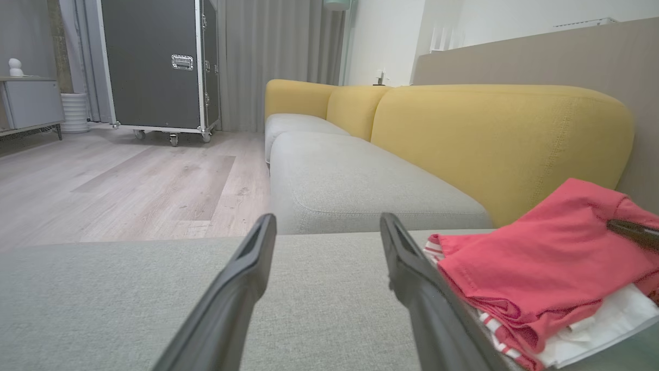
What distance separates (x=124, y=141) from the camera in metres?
2.326

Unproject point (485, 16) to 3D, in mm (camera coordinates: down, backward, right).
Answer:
(-999, -1585, 917)

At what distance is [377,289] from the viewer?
0.281 metres

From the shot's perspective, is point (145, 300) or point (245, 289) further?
point (145, 300)

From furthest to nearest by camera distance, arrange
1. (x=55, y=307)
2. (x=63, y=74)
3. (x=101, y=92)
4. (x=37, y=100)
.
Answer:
1. (x=101, y=92)
2. (x=63, y=74)
3. (x=37, y=100)
4. (x=55, y=307)

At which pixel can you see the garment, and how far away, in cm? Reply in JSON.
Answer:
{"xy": [548, 265], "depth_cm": 24.9}

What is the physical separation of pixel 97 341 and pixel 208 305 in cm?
21.9

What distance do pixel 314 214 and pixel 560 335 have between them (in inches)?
17.58

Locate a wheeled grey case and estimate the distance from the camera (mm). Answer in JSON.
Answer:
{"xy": [151, 58], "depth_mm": 2087}

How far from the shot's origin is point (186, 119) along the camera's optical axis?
7.524 ft

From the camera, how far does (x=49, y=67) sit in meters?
2.304

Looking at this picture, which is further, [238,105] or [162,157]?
[238,105]

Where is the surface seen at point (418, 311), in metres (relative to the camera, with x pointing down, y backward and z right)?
(0.034, -0.071, 0.024)

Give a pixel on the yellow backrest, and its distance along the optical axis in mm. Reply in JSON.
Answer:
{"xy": [501, 139], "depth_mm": 764}

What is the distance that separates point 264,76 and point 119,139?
1.764 metres

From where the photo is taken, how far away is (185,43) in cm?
210.9

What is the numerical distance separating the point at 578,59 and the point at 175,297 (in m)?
1.246

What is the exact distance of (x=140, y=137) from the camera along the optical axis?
244.8 cm

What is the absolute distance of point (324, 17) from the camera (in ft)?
10.965

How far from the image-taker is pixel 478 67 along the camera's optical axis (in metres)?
1.282
